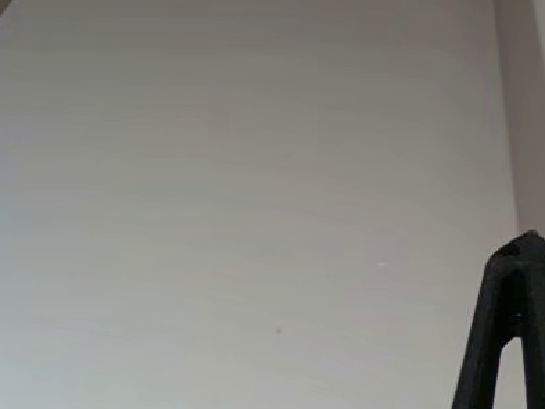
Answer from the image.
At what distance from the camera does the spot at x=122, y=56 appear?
Roughly 40.7cm.
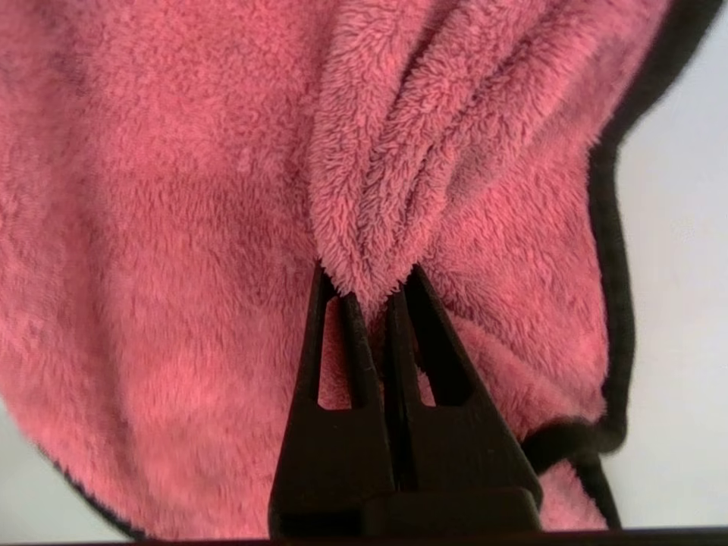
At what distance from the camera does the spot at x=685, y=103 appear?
Roughly 12.4cm.
